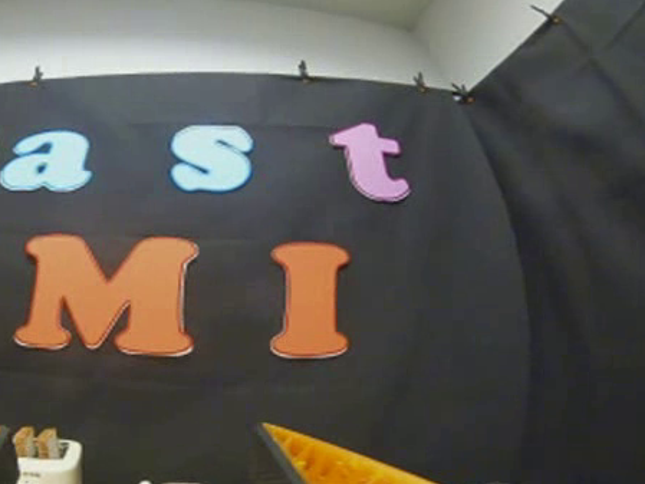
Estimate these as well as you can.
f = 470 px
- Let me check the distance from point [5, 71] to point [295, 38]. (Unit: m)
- Close to 1.070m.
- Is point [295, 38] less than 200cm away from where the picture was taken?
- yes
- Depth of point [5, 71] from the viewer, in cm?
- Around 115.1cm.
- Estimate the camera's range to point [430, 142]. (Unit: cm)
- About 130.3cm from the camera.
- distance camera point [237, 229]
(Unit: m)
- It's about 1.046m away.
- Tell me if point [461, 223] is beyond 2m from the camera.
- no
